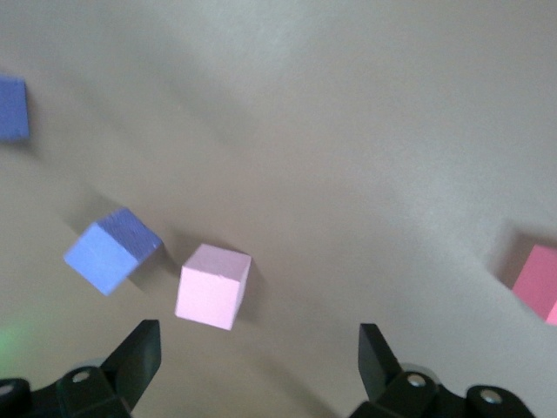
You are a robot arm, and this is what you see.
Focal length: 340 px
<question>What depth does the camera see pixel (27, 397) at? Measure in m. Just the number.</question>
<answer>0.099</answer>
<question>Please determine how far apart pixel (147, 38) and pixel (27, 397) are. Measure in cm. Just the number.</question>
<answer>33.2</answer>
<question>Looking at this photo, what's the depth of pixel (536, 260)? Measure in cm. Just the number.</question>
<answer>35.4</answer>
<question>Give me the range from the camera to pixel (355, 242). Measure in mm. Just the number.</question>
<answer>377</answer>
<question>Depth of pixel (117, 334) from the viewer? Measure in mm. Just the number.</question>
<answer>444</answer>
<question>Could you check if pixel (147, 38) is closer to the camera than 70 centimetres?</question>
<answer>Yep.</answer>
